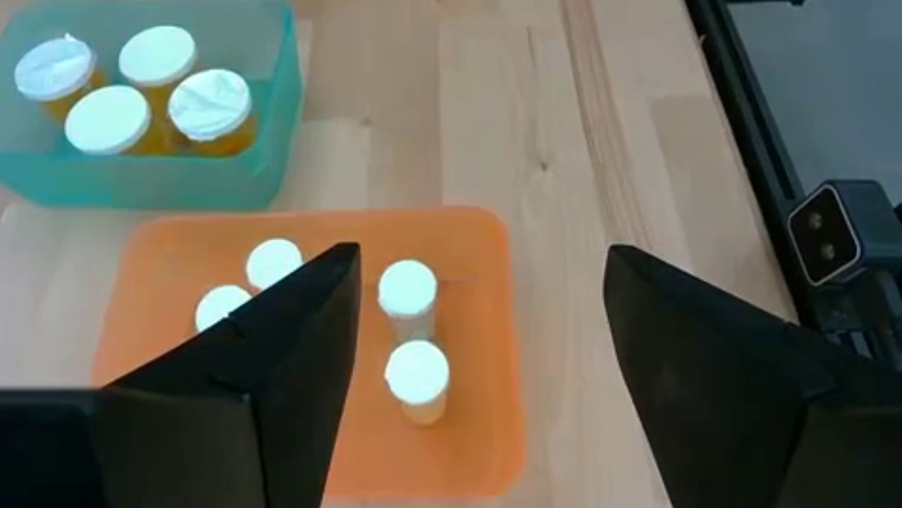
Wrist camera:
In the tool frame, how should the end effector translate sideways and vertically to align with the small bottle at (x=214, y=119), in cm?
Left: 12.7 centimetres and down: 2.9 centimetres
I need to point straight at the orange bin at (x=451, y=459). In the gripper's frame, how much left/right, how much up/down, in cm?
Right: 0.2 centimetres and down: 17.6 centimetres
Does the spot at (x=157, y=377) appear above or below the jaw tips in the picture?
Below
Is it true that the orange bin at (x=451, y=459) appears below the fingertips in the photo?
Yes
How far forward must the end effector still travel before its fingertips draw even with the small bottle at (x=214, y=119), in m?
0.228 metres
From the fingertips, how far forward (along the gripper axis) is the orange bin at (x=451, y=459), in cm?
13.6 centimetres
